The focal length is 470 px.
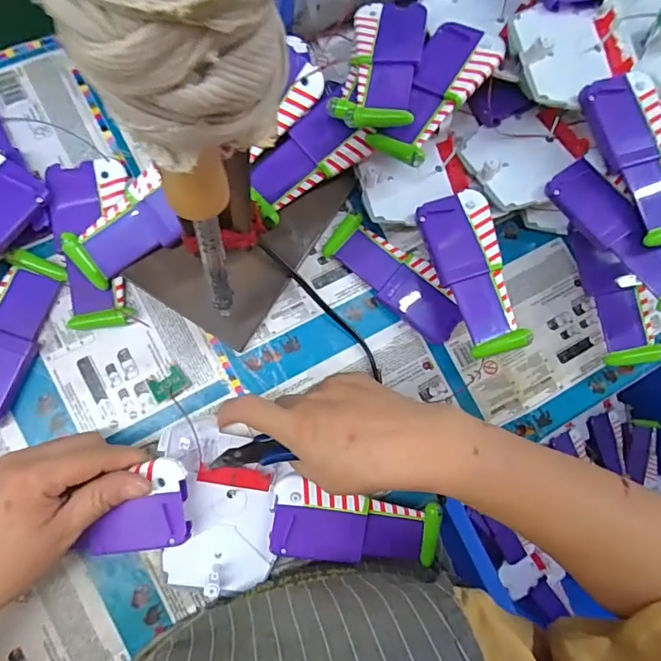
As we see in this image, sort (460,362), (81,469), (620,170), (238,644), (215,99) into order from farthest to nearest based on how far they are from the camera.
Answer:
(460,362) > (620,170) > (81,469) > (238,644) > (215,99)

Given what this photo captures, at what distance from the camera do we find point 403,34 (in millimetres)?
335

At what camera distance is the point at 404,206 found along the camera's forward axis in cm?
35.0

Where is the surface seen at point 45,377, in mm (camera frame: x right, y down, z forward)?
(-199, 33, 326)

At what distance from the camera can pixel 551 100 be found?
0.319 meters

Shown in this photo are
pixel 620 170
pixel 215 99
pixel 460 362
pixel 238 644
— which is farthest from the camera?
pixel 460 362

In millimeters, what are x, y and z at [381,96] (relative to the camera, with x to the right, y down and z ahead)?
(34, -157, 315)

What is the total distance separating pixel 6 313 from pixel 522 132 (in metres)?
0.397

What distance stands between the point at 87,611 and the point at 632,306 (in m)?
0.441

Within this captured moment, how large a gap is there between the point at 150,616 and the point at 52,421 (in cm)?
15.0

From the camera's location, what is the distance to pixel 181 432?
321 millimetres

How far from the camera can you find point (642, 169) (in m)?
0.311

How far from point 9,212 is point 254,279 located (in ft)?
0.539

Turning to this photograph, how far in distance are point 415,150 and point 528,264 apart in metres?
0.141

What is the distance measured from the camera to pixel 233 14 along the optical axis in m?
0.101

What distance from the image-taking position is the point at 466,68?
0.329 m

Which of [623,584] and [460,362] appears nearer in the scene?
[623,584]

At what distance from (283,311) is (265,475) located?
12.1cm

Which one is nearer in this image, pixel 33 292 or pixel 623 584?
pixel 623 584

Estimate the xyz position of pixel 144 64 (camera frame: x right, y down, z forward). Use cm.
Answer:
(-4.0, -5.7, 10.0)

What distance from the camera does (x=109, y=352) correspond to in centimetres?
33.6

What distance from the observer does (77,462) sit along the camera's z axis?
0.275 metres

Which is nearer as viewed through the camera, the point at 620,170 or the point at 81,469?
the point at 81,469
